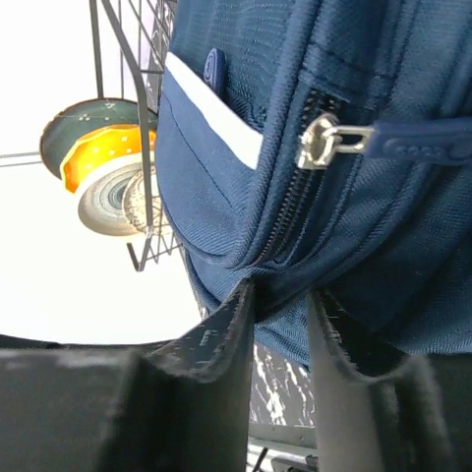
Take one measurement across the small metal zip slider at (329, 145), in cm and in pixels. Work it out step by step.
Real size ~ 1.3 cm
Edges: (301, 136), (351, 153)
Size in the image = sqrt((351 - 301)**2 + (153 - 136)**2) = 53 px
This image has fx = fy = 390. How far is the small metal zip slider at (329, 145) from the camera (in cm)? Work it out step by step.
Depth = focal length * real size / size in the image = 390 * 1.3 / 53 = 9.6 cm
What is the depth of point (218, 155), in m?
0.16
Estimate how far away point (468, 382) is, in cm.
3.3
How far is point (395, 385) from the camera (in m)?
0.04
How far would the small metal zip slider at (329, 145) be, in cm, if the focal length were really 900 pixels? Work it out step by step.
Depth = focal length * real size / size in the image = 900 * 1.3 / 53 = 22.1 cm
